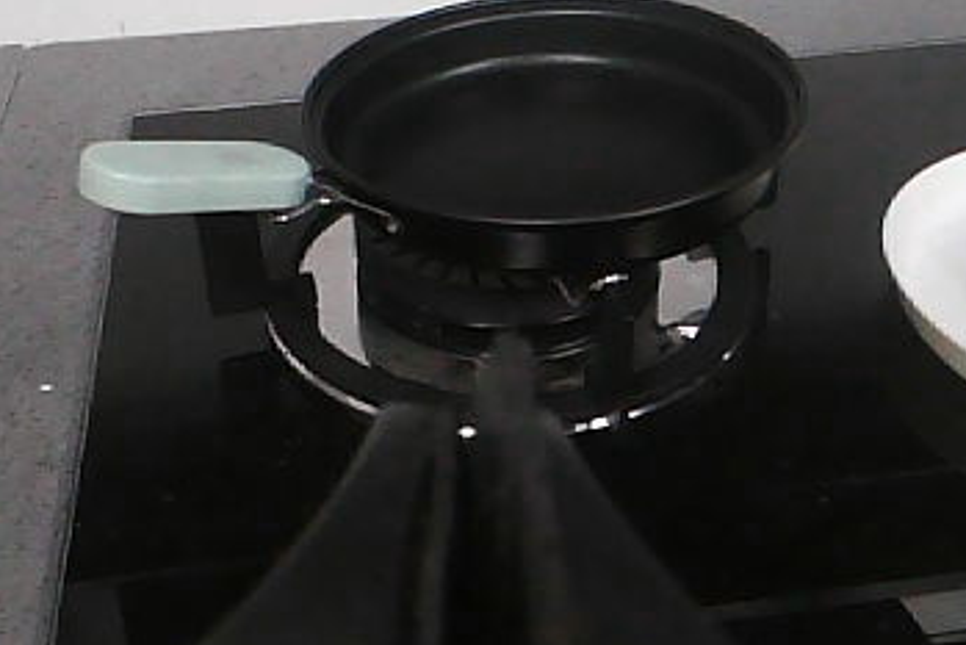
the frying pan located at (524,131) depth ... 19.4 in
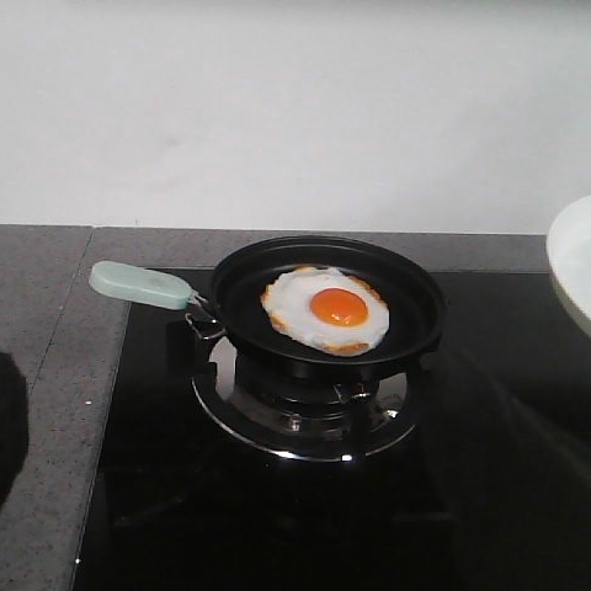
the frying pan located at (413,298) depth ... 17.6 in
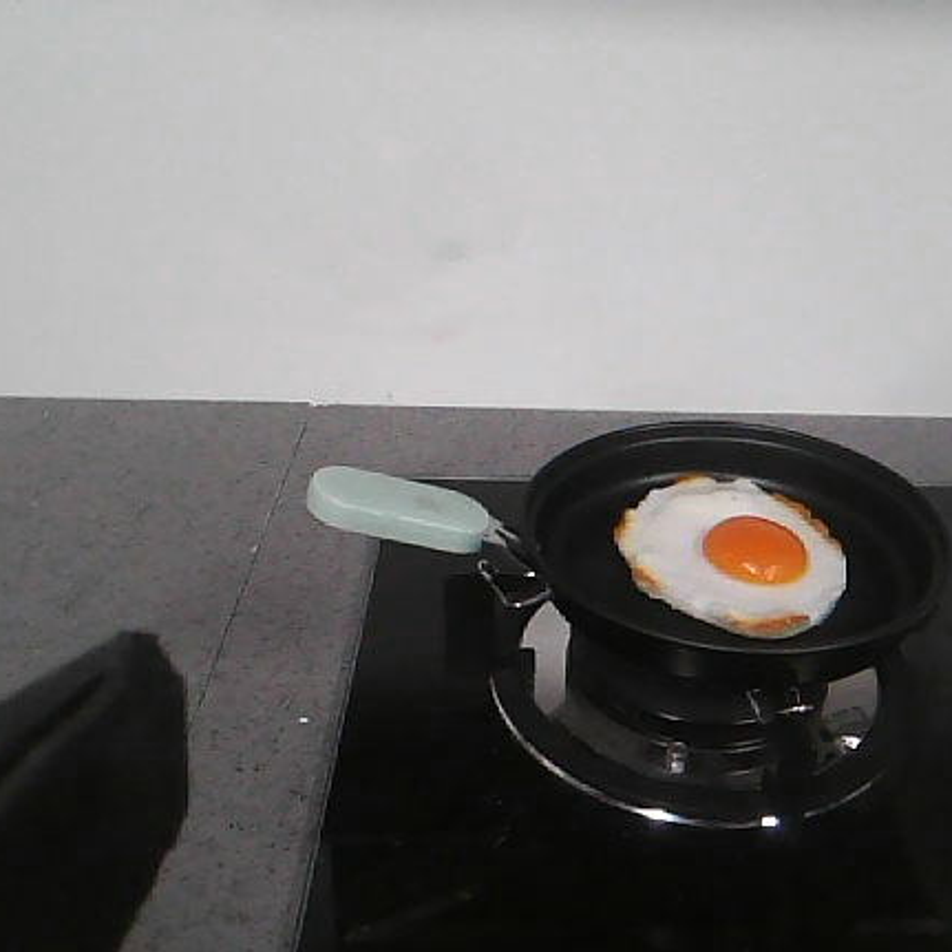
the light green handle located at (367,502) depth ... 14.7 in
